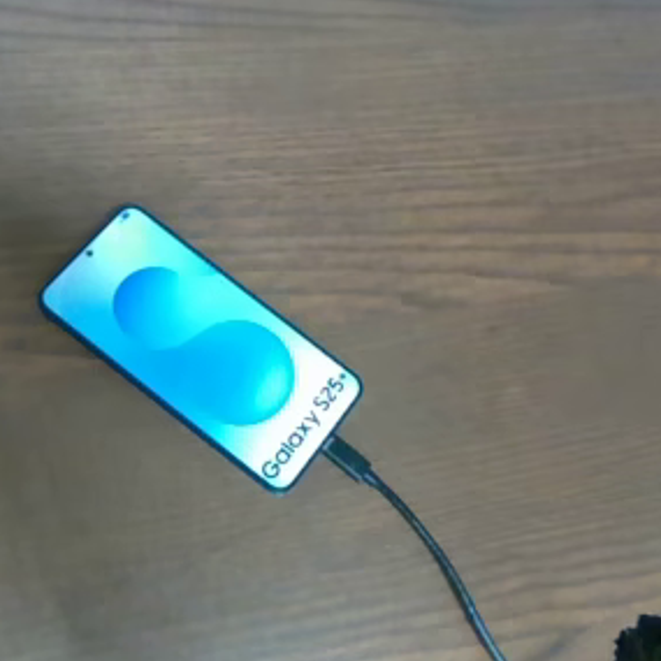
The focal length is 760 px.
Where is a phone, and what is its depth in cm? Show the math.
Pixel: (214, 353)
Edge pixels: (79, 250), (323, 440)
Apparent size = √((323 - 79)² + (440 - 250)²) = 309 px
Physical size ≈ 15.5 cm
Depth = focal length · physical size / apparent size = 760 · 15.5 / 309 = 38.1 cm
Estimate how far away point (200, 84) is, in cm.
43.4
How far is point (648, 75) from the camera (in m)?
0.498
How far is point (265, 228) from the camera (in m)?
0.413
